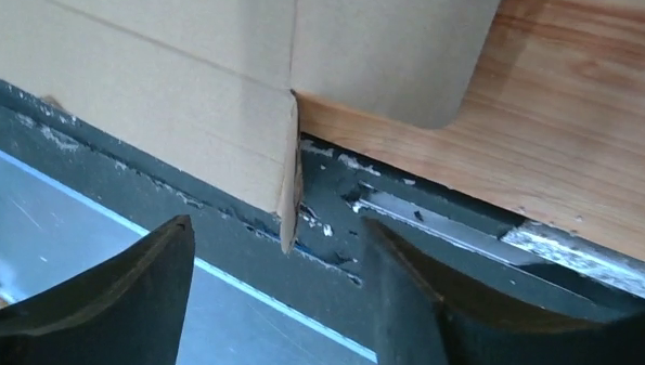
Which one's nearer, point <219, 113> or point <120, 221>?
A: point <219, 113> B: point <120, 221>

A

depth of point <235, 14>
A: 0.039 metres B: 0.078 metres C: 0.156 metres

C

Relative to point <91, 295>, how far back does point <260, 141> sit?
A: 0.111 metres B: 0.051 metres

A

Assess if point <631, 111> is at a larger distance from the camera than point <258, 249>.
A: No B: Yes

A

